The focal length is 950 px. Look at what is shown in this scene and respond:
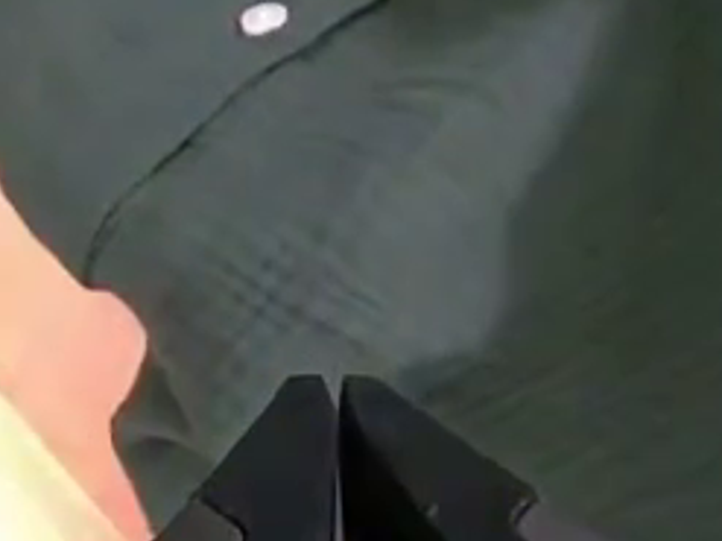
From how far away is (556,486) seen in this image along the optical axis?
22.0 cm

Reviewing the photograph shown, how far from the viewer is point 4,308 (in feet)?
0.826

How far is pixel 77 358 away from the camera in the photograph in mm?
249

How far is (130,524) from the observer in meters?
0.244

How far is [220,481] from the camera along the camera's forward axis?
2.94 inches

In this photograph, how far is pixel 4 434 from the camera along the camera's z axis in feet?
0.814

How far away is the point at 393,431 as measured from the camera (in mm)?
87

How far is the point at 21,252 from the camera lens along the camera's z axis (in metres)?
0.253
